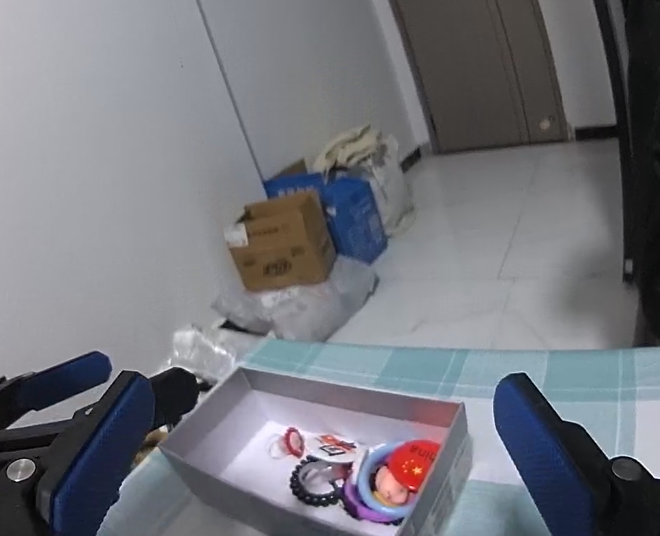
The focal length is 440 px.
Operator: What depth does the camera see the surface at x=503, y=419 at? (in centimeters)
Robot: 10.3
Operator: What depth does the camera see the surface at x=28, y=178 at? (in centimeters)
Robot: 80.9
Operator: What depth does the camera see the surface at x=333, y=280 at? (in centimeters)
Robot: 124.3
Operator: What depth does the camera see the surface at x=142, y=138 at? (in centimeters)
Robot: 106.4
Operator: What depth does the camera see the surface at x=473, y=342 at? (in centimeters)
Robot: 99.3
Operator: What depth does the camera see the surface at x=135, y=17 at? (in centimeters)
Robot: 99.9
